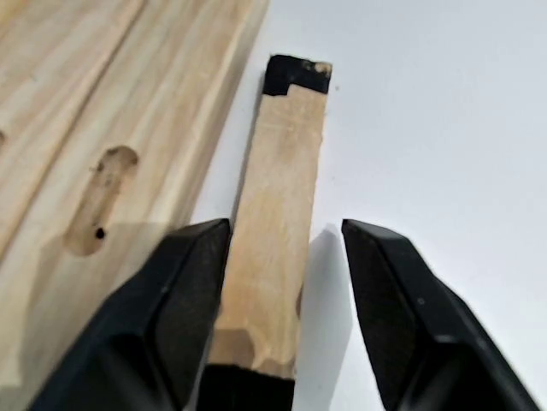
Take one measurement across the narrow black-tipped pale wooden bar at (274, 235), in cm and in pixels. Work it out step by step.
Physical size ≈ 2.6 cm
Edge pixels: (234, 231), (308, 240)
Apparent size = sqrt((308 - 234)^2 + (240 - 231)^2) = 75 px
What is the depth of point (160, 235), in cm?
9.0
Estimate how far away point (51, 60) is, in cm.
10.8
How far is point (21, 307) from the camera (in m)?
0.077
